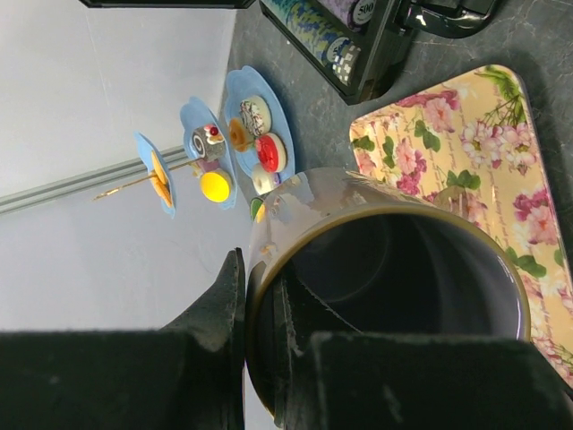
Query: How far into the scene is the surface at (327, 279), counting from the camera?
Result: 189 millimeters.
Query: Distance of the surface at (359, 257) from the lens?
Result: 190 millimeters.
Query: What's the depth to the surface at (85, 274)?
Result: 860 millimeters.
Query: What depth would a depth sensor at the camera report for the surface at (430, 98)?
Result: 360 millimeters.
Query: how far away is the surface at (372, 207) from the camera in this shot
Result: 107 millimeters.
